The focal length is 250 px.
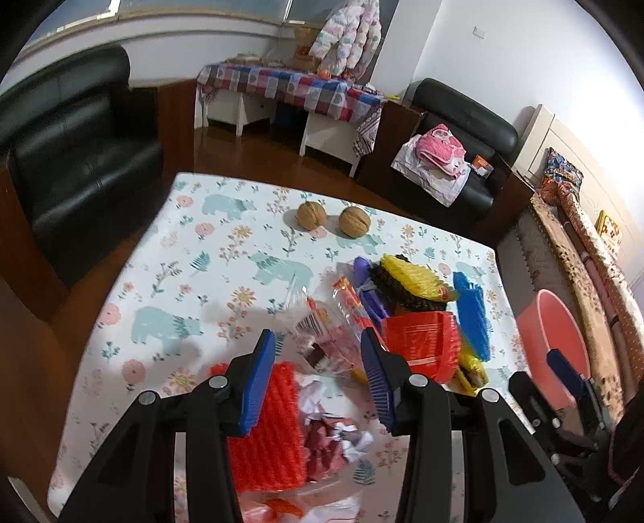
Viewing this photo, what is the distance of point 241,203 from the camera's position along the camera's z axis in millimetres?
290

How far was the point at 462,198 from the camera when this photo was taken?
1.085m

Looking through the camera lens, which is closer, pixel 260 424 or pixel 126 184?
pixel 260 424

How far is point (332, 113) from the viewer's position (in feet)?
3.795

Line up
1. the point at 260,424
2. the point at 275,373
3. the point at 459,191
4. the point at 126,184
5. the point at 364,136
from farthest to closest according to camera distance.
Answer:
the point at 364,136, the point at 459,191, the point at 126,184, the point at 275,373, the point at 260,424

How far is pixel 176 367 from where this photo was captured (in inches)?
6.29

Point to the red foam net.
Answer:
[270,427]

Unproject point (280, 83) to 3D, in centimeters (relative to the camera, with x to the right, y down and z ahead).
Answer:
(-23.3, -111.2, 113.1)

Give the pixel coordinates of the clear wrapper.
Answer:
(326, 326)

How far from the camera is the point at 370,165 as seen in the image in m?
1.266

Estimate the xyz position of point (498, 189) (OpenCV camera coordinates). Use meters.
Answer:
(0.941, -0.440, 1.002)

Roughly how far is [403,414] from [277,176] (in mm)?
1362

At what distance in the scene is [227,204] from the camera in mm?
283

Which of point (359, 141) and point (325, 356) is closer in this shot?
point (325, 356)

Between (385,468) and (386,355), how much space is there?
0.136 m

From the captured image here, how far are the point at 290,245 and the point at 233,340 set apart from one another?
0.124 meters

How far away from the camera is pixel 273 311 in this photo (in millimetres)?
216

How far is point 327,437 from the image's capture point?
0.121 m

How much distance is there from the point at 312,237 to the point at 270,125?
1914 mm
